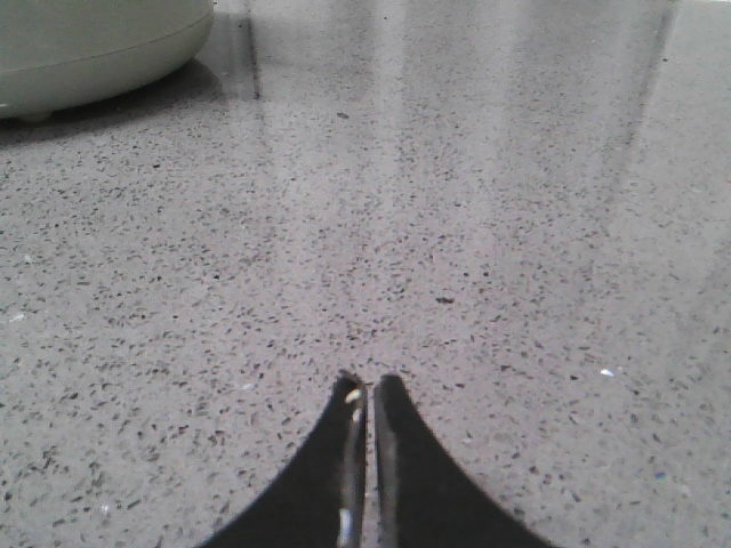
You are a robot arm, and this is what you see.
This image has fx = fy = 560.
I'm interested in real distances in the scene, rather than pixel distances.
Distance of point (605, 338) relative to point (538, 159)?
roughly 12.8 cm
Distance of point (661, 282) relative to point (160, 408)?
roughly 17.7 cm
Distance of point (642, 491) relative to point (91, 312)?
roughly 17.6 cm
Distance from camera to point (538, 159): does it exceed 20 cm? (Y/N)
Y
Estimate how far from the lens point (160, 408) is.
roughly 16.1 cm
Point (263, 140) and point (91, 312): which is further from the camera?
point (263, 140)
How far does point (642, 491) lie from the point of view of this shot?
roughly 14.2 cm
